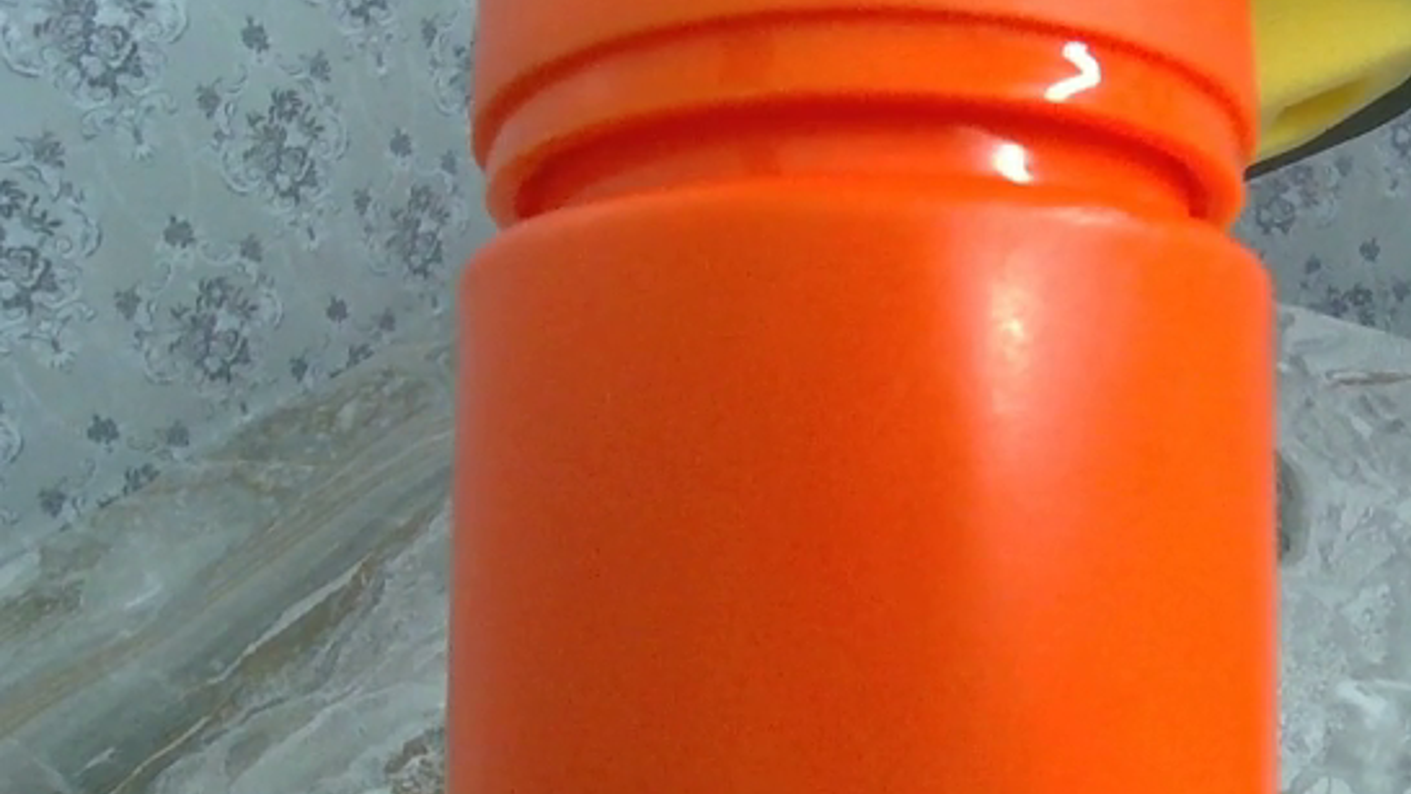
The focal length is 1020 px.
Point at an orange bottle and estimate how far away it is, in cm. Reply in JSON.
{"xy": [864, 712], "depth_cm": 4.7}
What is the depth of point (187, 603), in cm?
36.4
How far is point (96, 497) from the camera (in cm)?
42.1
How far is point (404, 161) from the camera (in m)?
0.502
